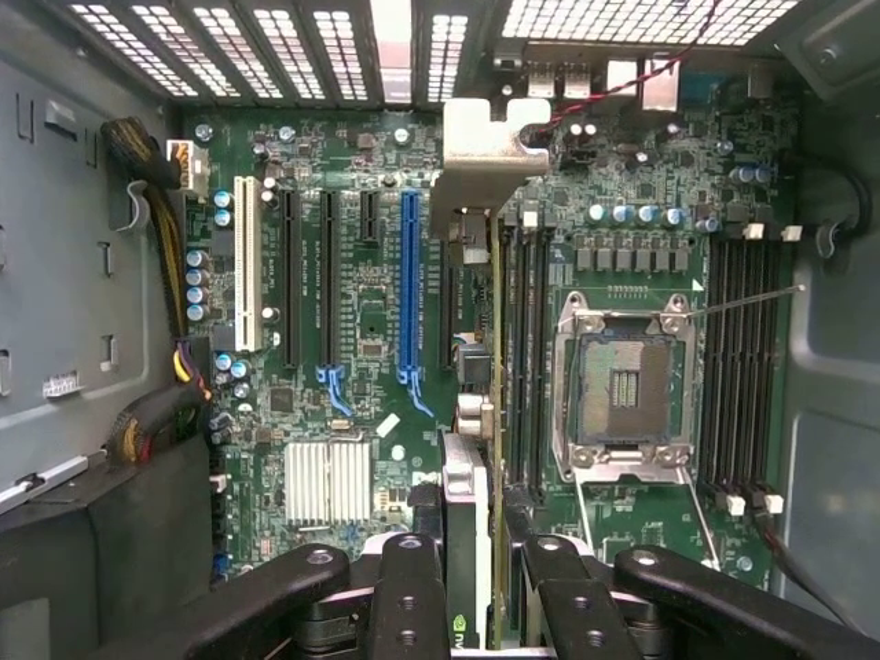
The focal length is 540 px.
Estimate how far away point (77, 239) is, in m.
0.20
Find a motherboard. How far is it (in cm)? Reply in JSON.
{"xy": [344, 322], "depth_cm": 28.6}
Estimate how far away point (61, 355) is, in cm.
19.6
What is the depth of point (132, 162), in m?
0.21
